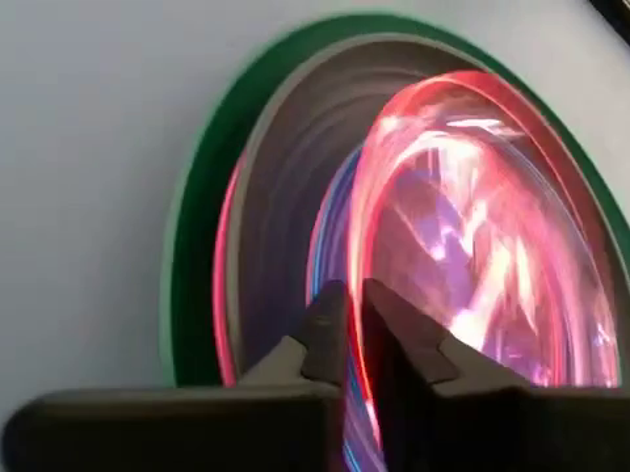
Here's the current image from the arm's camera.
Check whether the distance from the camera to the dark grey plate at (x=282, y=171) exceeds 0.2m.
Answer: no
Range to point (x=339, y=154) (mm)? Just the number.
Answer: 143
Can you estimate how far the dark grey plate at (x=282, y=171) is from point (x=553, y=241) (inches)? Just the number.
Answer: 4.8
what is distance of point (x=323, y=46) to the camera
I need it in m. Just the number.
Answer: 0.147
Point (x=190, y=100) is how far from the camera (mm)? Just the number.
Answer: 158
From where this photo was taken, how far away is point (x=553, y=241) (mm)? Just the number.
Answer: 179
